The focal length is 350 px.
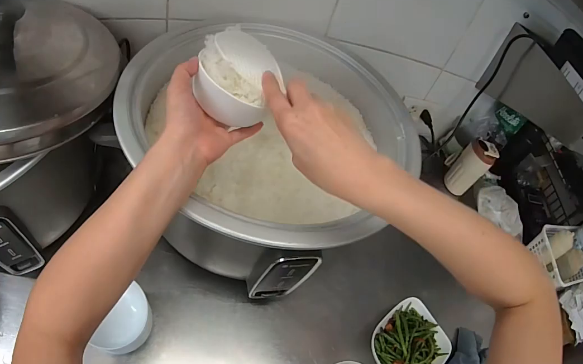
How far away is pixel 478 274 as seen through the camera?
0.254m

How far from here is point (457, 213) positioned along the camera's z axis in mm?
265

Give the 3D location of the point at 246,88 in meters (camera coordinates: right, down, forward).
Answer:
(-0.043, -0.095, 0.337)

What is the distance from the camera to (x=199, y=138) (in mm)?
307

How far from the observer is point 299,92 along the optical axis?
0.317 meters

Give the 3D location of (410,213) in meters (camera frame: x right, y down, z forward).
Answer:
(0.099, 0.024, 0.271)

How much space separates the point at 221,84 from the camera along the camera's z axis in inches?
13.05

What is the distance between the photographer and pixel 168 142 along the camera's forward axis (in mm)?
285

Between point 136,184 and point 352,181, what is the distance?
7.05 inches

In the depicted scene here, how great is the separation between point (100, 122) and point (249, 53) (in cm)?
22.6

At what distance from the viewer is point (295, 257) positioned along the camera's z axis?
1.281 ft

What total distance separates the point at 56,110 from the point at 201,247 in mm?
306

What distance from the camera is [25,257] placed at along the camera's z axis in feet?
1.220

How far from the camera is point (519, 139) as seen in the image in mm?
787

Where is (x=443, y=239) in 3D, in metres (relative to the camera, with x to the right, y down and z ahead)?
(0.129, 0.045, 0.266)

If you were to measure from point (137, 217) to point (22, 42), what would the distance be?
12.98 inches
